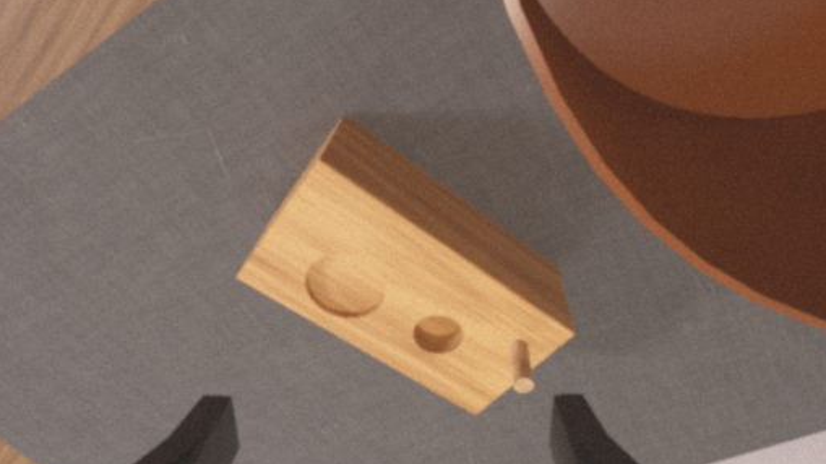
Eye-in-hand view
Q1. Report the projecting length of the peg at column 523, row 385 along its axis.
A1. about 0.020 m

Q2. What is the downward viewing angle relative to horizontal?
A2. about 59°

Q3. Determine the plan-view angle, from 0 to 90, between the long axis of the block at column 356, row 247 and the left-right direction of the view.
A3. about 36°

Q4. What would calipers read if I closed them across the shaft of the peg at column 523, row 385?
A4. about 0.007 m

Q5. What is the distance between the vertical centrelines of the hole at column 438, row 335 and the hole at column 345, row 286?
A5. about 0.039 m

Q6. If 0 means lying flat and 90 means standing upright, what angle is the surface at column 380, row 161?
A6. about 90°

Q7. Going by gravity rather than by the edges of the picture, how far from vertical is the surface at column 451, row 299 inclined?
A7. about 90°

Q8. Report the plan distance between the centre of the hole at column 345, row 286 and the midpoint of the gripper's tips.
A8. about 0.024 m

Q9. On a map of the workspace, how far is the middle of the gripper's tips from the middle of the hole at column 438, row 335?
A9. about 0.024 m

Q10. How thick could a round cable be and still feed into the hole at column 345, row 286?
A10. about 0.029 m

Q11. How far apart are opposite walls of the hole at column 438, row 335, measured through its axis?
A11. about 0.019 m

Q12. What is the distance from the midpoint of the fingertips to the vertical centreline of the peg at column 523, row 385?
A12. about 0.048 m

